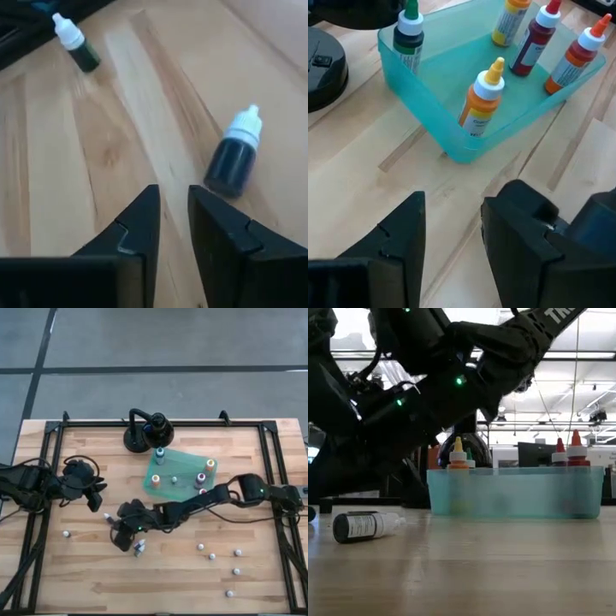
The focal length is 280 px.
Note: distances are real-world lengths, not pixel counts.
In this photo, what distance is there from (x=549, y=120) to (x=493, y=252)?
13.28 inches

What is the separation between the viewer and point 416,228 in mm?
73

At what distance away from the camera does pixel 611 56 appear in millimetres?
520

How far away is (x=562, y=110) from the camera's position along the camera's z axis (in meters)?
0.42

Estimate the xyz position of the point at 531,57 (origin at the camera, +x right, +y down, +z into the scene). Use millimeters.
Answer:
(96, -134, 400)

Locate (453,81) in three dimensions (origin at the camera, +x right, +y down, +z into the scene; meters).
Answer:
(-0.013, -0.101, 0.391)

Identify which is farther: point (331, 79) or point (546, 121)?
point (546, 121)

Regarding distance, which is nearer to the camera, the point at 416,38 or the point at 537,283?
the point at 537,283

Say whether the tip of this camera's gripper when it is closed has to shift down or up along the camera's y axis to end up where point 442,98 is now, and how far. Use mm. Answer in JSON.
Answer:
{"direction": "up", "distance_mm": 95}

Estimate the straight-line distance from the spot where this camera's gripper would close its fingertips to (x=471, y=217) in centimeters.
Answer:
19.3

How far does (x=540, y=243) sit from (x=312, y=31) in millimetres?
386

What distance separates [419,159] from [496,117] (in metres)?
0.12

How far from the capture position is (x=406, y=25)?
28.9 cm

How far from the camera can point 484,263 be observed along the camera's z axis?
275mm

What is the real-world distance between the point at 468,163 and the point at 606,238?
0.18 m

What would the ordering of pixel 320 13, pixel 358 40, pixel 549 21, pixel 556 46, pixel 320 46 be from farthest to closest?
1. pixel 556 46
2. pixel 358 40
3. pixel 549 21
4. pixel 320 46
5. pixel 320 13

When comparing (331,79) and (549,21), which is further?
(549,21)

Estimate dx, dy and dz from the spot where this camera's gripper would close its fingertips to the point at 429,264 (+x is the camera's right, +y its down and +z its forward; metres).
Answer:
(-0.029, 0.085, 0.151)

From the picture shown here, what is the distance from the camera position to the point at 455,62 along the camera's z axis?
41.2 cm

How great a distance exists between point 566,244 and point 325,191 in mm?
258

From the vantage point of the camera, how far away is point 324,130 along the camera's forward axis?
11.93 inches

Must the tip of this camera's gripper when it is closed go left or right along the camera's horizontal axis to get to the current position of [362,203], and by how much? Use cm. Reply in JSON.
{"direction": "left", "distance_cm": 10.0}

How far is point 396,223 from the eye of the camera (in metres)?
0.07

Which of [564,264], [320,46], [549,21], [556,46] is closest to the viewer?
[564,264]

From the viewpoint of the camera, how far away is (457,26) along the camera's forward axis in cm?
40.2

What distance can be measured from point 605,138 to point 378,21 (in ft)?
1.09

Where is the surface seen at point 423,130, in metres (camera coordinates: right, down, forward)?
(-0.048, -0.029, 0.338)
